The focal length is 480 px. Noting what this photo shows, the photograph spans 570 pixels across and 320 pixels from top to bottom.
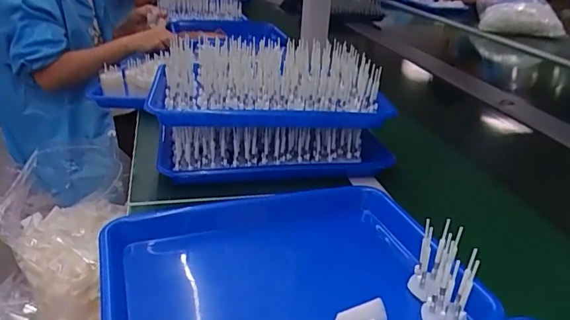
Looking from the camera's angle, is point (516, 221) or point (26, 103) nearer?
point (516, 221)

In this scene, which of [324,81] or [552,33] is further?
[552,33]

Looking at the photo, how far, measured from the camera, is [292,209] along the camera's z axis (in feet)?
2.09

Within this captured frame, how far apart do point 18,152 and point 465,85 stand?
1153 mm

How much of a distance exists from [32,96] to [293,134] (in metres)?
0.77

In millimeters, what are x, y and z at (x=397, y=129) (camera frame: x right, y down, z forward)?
(205, -56, 868)

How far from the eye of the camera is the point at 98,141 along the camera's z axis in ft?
3.66

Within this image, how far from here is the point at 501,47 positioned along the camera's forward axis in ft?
5.85

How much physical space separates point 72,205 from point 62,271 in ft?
0.71

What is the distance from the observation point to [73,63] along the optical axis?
1.09 m

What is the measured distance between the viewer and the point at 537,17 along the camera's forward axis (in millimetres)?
1859

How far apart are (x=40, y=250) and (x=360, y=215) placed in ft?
2.38

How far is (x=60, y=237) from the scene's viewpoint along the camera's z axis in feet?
3.28

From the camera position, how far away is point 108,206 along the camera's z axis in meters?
1.16

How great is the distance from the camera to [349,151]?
2.323ft

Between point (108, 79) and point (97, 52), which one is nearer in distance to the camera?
point (108, 79)

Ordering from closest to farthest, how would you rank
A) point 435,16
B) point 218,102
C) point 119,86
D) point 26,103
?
point 218,102, point 119,86, point 26,103, point 435,16

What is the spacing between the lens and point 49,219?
1.09 metres

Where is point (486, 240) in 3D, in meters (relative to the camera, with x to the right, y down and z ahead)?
(0.373, 0.150, 0.883)

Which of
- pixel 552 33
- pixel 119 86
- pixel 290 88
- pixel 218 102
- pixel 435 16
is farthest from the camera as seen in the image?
pixel 435 16

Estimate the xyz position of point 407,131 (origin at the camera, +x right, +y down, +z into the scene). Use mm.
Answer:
(226, -52, 881)

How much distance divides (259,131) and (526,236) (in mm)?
552

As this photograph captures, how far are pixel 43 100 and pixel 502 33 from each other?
1.65m
